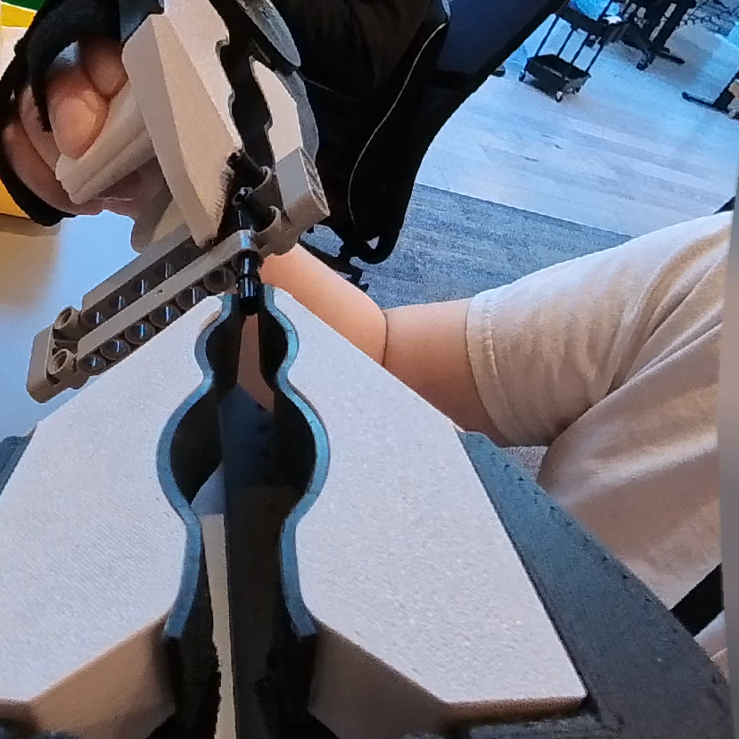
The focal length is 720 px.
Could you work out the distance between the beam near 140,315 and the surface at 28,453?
around 0.078 m

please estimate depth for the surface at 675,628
around 0.076 m

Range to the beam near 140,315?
around 0.161 m

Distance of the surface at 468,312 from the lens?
around 0.481 m

